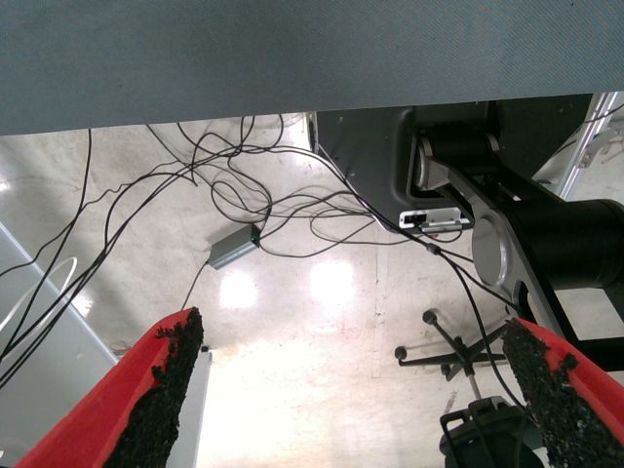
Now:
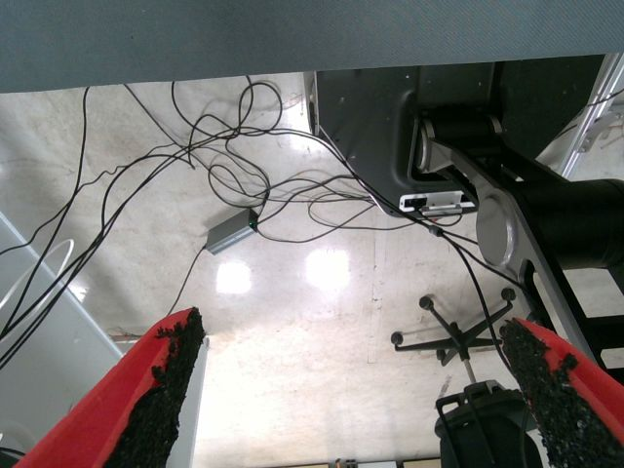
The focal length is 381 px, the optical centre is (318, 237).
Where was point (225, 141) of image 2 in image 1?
[227, 159]
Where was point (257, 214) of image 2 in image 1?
[260, 230]
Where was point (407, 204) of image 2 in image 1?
[406, 220]
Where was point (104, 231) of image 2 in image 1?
[107, 248]
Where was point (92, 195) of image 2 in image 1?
[97, 211]
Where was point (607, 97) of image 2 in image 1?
[606, 114]
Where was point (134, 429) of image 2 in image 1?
on the gripper
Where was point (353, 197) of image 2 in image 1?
[354, 212]
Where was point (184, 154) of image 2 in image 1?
[187, 172]
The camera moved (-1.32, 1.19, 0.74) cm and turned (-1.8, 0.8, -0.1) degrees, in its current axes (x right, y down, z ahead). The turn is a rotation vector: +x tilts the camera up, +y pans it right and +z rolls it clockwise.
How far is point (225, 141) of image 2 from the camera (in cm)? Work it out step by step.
In image 1: (227, 159)
Lens distortion: small
With the camera's turn undone = (227, 159) rotated by (1.8, -0.8, 0.1) degrees = (221, 146)
Shift in y = 146 - 141 = 5 px, too small to triangulate
Estimated depth ≈ 119.6 cm
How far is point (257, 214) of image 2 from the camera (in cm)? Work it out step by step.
In image 1: (260, 230)
Lens distortion: small
With the camera's turn undone = (260, 230) rotated by (1.8, -0.8, 0.1) degrees = (255, 218)
Shift in y = 218 - 214 = 4 px, too small to triangulate
Estimated depth ≈ 141.8 cm
